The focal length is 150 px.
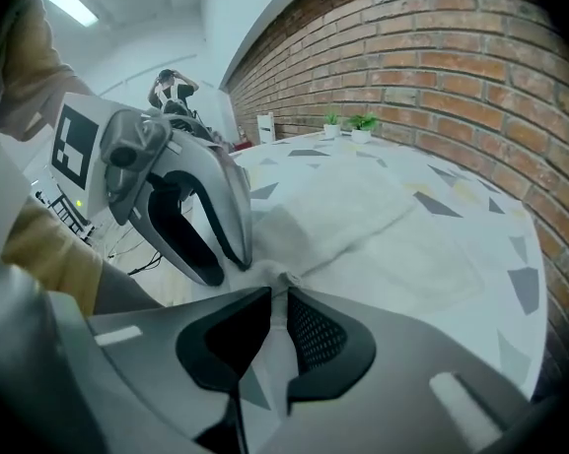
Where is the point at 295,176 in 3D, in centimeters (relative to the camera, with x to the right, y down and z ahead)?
(2.1, -9.4, 26.7)

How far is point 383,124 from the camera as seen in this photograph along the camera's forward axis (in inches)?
14.93

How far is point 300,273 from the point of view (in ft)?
0.439

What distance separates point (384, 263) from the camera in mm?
120

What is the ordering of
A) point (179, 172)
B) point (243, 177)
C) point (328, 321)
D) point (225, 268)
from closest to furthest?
point (328, 321)
point (179, 172)
point (243, 177)
point (225, 268)

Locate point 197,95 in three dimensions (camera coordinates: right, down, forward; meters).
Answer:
(-1.360, -2.055, 1.589)

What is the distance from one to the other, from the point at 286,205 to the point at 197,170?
13.1cm

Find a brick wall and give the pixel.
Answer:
(455, 58)

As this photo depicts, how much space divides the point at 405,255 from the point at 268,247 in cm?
13.7

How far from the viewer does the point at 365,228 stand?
0.495ft

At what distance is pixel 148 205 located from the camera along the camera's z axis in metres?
0.089

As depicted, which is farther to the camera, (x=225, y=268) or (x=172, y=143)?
(x=225, y=268)

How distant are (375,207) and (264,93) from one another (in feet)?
4.245

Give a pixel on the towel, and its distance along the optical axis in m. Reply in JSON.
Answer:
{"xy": [347, 216], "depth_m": 0.169}

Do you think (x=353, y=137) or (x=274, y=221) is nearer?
(x=274, y=221)

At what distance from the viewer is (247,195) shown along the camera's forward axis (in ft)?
0.360

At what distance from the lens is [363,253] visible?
0.132 metres

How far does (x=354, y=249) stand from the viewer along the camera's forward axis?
137mm

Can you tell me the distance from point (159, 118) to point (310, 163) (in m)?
0.286
